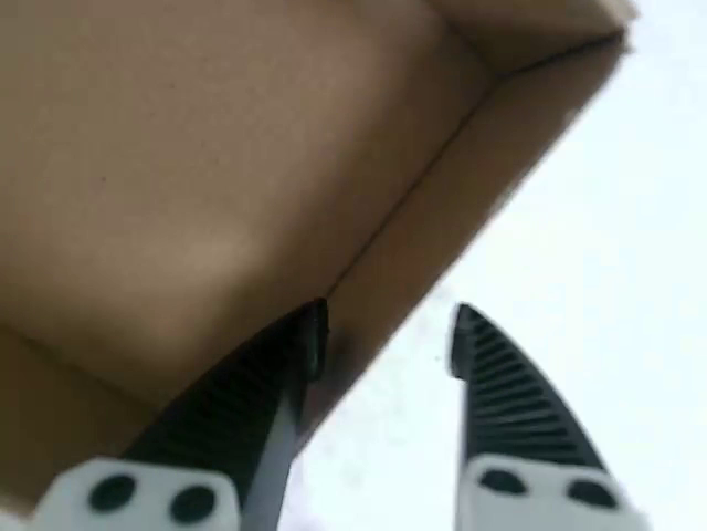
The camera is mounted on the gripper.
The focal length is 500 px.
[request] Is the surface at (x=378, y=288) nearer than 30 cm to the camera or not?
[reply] Yes.
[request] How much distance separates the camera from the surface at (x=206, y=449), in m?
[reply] I'd estimate 0.087 m.
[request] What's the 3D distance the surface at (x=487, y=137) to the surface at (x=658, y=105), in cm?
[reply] The distance is about 6.8 cm.
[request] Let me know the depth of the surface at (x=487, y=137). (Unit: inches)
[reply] I'd estimate 5.4 in.
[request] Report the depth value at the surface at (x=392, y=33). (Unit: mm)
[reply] Close to 149 mm.
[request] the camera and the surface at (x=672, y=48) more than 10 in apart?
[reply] No.
